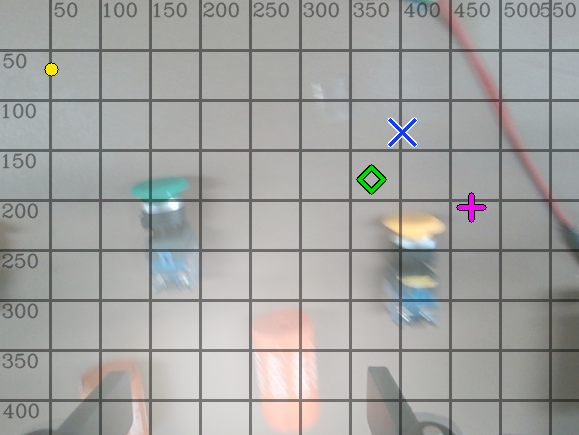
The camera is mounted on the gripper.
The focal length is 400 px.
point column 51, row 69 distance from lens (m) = 0.278
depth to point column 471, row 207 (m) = 0.308
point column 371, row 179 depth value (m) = 0.302
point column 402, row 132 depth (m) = 0.294
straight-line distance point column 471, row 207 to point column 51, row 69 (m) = 0.324
